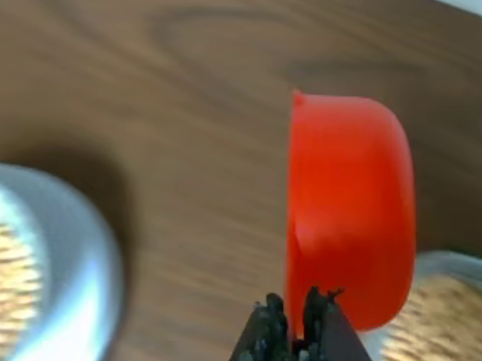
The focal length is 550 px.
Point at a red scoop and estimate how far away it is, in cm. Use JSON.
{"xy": [352, 185], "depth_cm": 12.4}
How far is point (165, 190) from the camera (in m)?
0.368
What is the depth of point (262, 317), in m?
0.086
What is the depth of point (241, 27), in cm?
41.5
